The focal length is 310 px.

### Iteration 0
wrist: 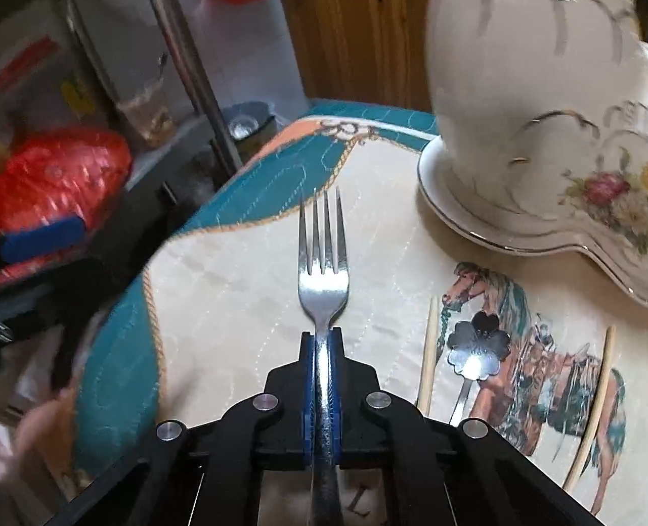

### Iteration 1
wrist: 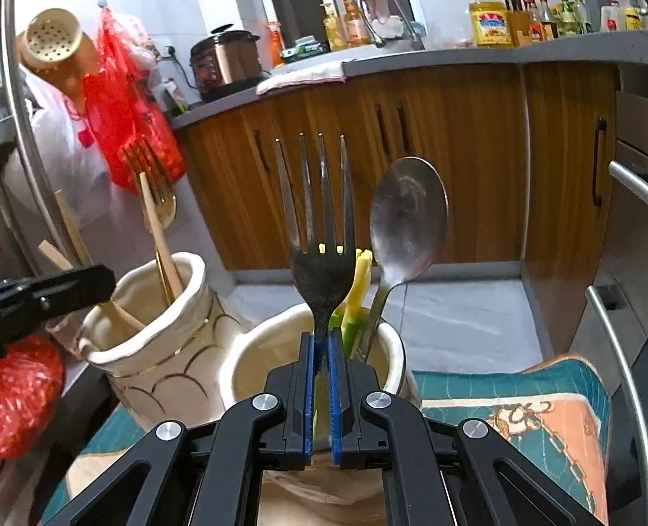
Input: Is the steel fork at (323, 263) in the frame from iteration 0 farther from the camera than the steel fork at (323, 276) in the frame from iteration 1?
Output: Yes.

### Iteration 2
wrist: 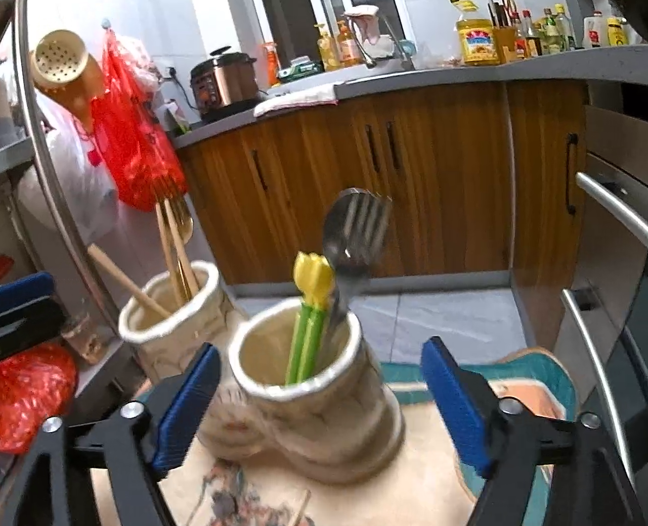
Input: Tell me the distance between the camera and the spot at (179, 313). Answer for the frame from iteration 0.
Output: ~0.154 m.
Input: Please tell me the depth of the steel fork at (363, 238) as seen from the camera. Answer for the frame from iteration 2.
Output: ~0.171 m.
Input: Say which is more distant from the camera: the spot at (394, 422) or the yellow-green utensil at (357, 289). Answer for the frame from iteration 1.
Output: The yellow-green utensil at (357, 289).
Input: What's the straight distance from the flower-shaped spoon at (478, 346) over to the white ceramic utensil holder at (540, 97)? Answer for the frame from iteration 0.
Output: ~0.100 m.
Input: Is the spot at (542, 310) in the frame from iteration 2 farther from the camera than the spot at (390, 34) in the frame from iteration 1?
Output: No.
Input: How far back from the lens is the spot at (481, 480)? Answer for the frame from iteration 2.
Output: ~0.159 m.
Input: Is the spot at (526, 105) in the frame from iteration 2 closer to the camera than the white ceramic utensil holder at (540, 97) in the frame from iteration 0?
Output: No.
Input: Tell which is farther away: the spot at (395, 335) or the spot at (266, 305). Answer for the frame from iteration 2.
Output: The spot at (266, 305).
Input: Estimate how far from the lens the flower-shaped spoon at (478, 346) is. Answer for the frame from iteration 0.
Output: ~0.119 m.
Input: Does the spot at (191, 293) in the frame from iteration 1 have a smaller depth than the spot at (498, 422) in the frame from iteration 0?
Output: No.
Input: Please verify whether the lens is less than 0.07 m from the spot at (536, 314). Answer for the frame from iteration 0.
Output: No.
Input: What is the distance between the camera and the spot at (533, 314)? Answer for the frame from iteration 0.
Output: ~0.120 m.
